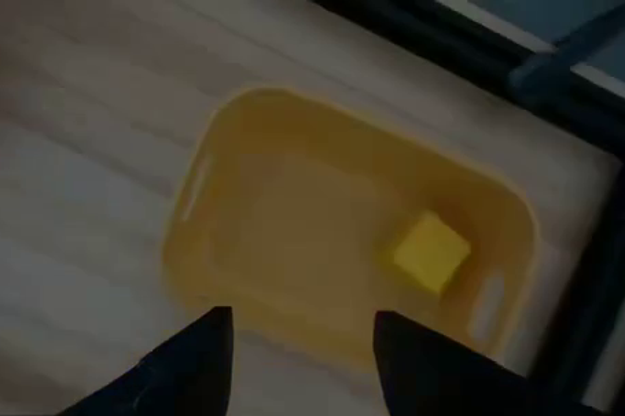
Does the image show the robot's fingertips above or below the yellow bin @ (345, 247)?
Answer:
below
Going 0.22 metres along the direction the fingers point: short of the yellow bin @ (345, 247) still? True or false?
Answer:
false
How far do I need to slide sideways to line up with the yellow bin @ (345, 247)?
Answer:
0.033 metres right
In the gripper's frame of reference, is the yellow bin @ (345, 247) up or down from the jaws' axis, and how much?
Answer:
0.031 metres down
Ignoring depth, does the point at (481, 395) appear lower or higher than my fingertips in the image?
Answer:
lower
